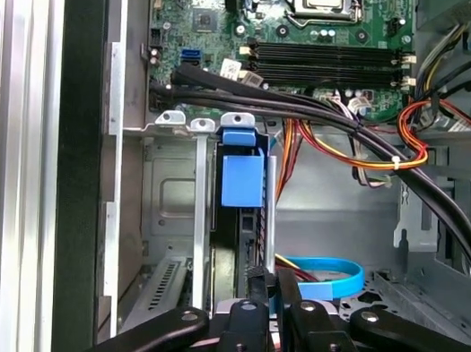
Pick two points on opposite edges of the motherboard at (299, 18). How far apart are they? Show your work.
Physical span ≈ 24.5 cm
Endpoints: (151, 13), (412, 22)
Apparent span = sqrt((412 - 151)^2 + (22 - 13)^2) = 261 px
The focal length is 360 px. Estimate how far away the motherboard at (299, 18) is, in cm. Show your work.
Distance from the camera = focal length * physical span / apparent span = 360 * 24.5 / 261 = 33.8 cm
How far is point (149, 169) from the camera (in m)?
0.33
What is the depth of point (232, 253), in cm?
18.5
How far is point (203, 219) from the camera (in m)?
0.18
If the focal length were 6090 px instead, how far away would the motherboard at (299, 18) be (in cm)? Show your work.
Distance from the camera = focal length * physical span / apparent span = 6090 * 24.5 / 261 = 571.7 cm
